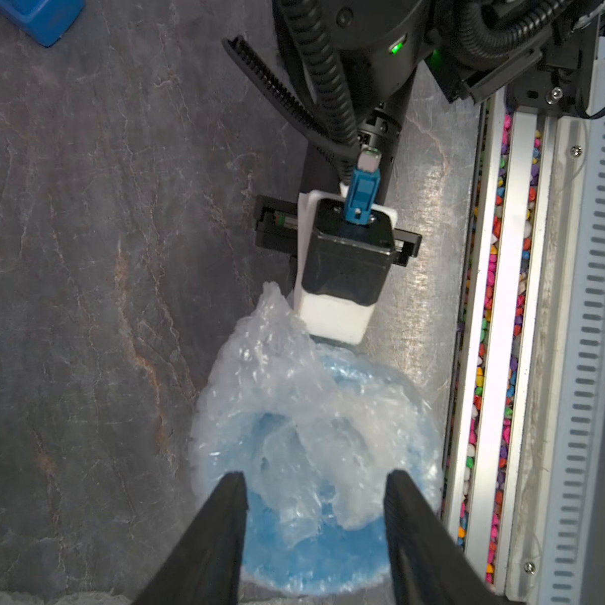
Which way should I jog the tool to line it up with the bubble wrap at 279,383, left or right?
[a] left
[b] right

a

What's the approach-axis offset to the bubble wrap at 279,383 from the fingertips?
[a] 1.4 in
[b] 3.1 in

a

